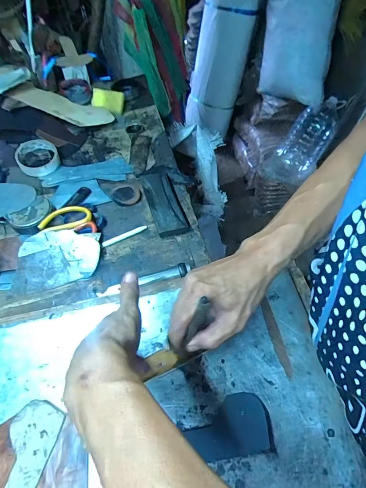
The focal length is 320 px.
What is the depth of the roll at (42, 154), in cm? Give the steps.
Edges: (14, 158), (60, 158)
Physical size ≈ 9.7 cm
Size in pixels = 60 - 14 = 46 px
Depth = focal length · physical size / size in pixels = 320 · 9.7 / 46 = 67.5 cm
